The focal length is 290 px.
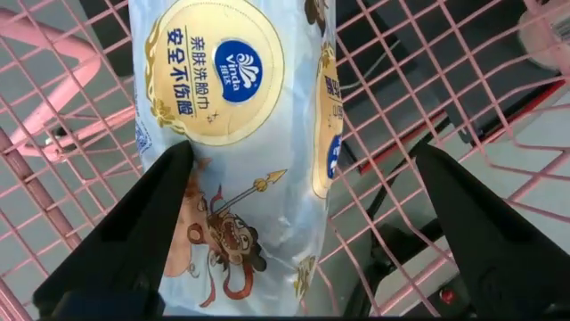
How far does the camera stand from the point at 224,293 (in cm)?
13.0

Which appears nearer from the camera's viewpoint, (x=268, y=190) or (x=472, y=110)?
(x=268, y=190)

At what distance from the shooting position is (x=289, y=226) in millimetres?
128

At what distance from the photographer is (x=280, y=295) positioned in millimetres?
130

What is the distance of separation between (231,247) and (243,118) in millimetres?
57

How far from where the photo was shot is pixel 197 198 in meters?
0.128

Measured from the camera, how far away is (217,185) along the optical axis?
0.124 meters

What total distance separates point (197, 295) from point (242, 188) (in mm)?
54

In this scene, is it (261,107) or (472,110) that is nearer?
(261,107)

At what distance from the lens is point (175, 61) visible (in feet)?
0.367

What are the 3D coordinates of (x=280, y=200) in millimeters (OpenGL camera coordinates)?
(-1, -16, -126)

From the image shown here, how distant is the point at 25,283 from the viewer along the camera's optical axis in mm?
785

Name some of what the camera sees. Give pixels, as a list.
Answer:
- tissue pack [232, 133]

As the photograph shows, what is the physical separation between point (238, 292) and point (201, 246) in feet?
0.086

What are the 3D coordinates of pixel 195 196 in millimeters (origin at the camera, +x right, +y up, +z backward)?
(-37, -14, -128)

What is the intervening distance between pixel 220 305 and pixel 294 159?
0.072 metres

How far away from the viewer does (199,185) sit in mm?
126
